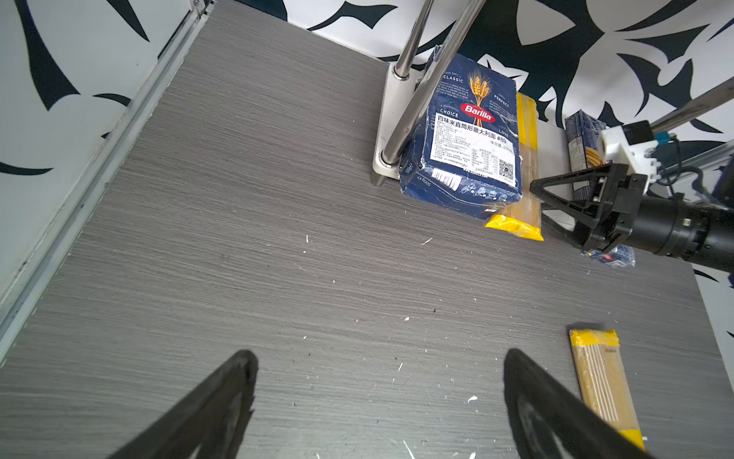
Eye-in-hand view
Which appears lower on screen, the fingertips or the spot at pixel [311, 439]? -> the spot at pixel [311, 439]
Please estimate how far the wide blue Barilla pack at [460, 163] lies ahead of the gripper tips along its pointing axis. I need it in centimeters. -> 24.3
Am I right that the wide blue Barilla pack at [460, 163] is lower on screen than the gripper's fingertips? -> no
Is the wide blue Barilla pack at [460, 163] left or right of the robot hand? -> right
